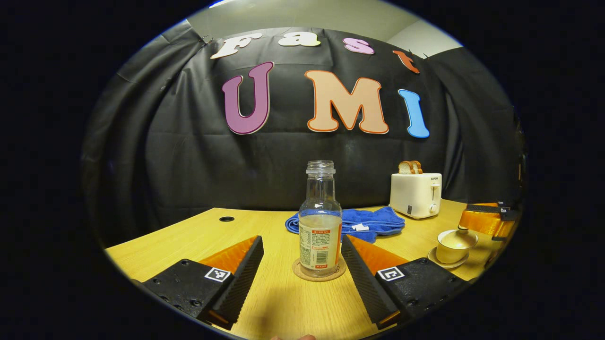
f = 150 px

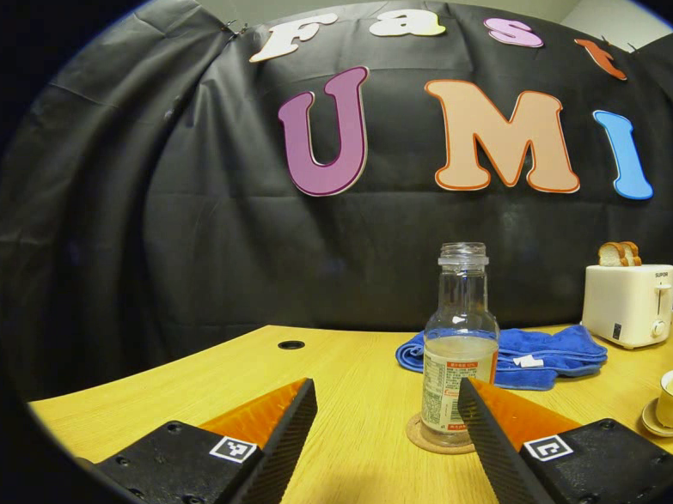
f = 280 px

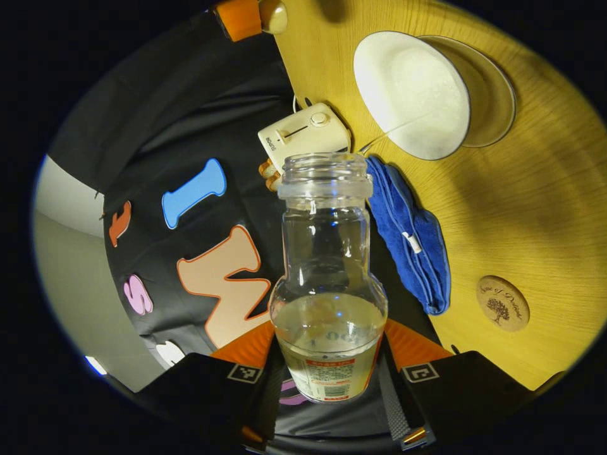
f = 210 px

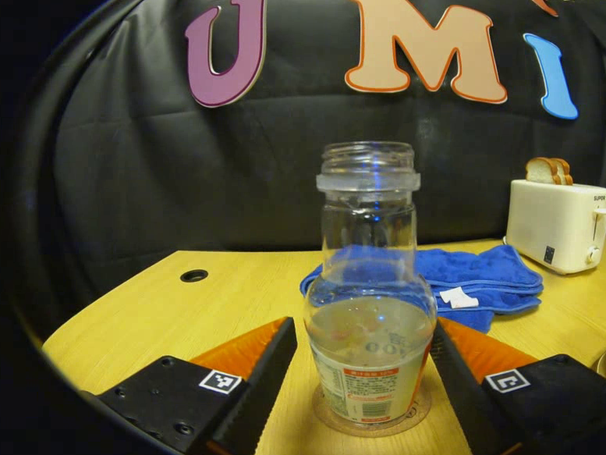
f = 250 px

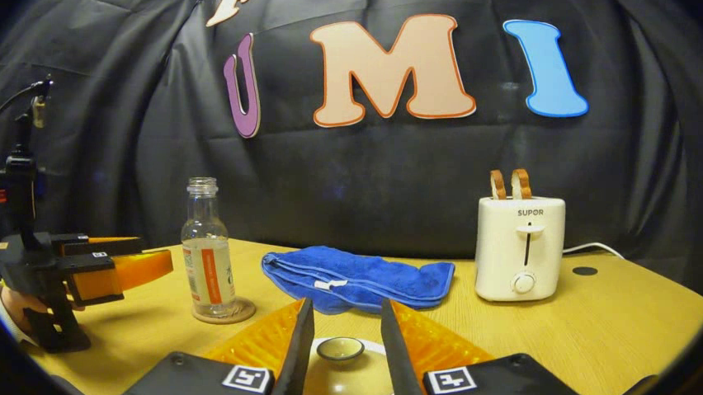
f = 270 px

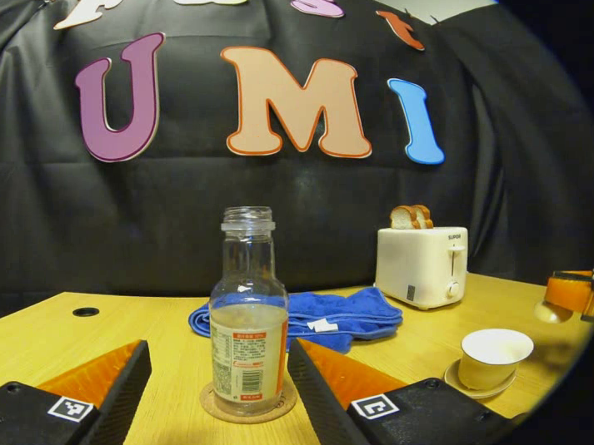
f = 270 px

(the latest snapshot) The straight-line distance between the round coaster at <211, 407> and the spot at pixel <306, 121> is 56.2 centimeters.
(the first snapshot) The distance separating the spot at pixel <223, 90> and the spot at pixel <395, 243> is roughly 86.2 centimeters.
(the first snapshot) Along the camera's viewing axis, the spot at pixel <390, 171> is 54.0 centimeters out.
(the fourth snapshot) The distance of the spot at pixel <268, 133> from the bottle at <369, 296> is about 39.1 centimeters.
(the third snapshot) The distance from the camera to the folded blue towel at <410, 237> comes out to 23.2 centimeters.
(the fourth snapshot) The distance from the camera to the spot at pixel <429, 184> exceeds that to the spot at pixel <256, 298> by 5.5 centimeters.
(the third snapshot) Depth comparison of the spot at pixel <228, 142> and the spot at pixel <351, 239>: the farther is the spot at pixel <228, 142>.
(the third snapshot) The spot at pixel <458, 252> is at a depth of 18.0 centimeters.
